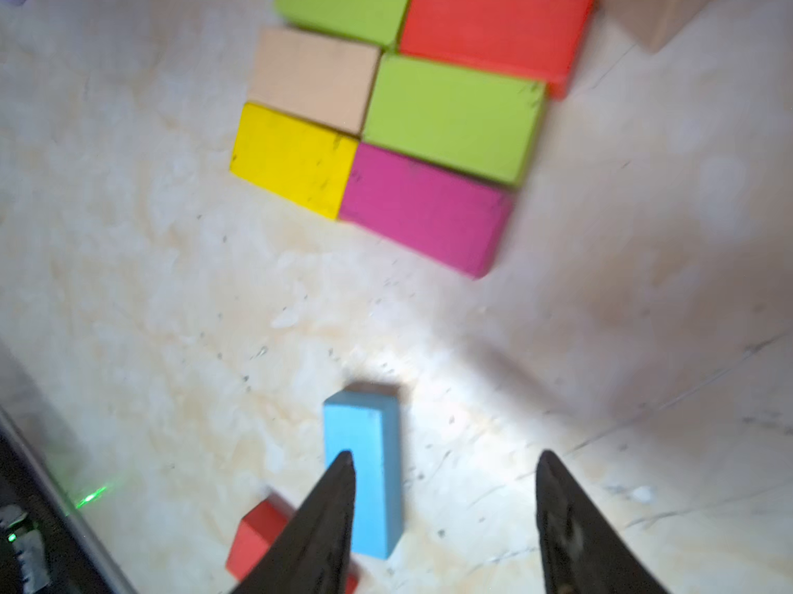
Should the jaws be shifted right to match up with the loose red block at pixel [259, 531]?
No.
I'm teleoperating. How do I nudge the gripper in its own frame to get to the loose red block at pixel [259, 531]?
It's 0.082 meters to the left, 0.083 meters down and 0.033 meters forward in the gripper's frame.
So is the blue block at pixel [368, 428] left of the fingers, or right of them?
The blue block at pixel [368, 428]? left.
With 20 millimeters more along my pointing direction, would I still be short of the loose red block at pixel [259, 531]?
Yes.
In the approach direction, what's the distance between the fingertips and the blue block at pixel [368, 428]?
Still 0.035 meters.
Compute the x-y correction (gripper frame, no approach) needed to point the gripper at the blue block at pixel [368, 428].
The in-plane displacement from the gripper axis to the blue block at pixel [368, 428] amounts to 0.026 meters to the left and 0.022 meters down.
